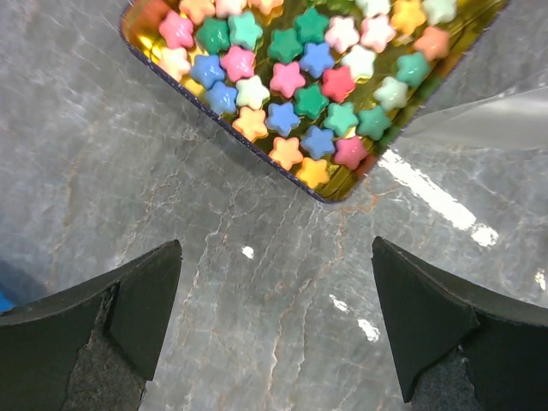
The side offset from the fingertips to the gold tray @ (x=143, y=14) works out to 8.1 centimeters to the left.
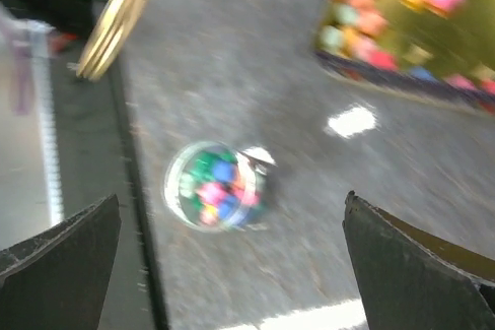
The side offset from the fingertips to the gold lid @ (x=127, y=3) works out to 5.8 centimeters to the left.
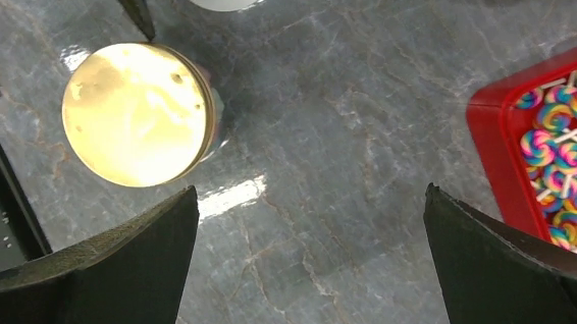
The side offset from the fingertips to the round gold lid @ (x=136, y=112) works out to 9.7 centimeters to the left.
